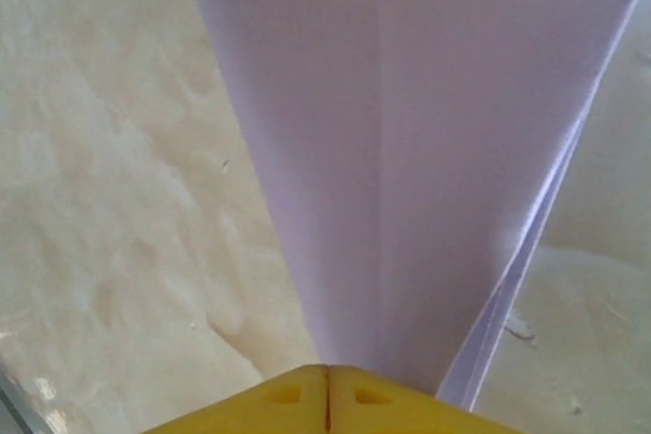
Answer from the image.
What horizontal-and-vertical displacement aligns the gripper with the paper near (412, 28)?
1.3 centimeters to the right, 5.3 centimeters up
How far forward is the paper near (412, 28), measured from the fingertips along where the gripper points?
about 2.5 centimeters
